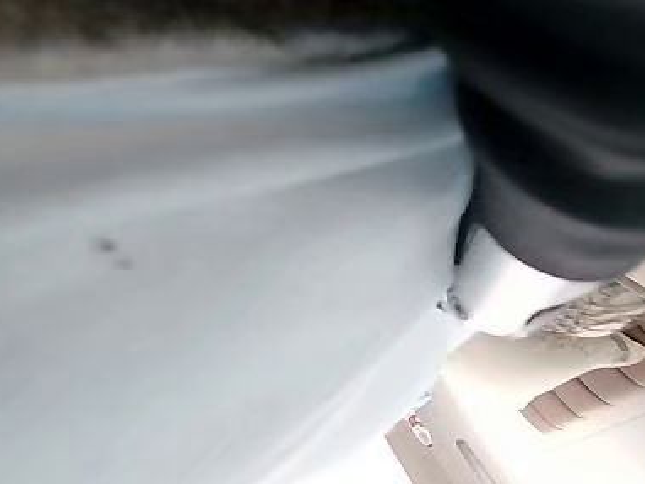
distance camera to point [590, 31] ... 9.3 centimetres.
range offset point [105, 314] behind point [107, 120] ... 2.3 centimetres.
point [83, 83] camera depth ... 10.2 centimetres.
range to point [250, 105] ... 12.1 centimetres.
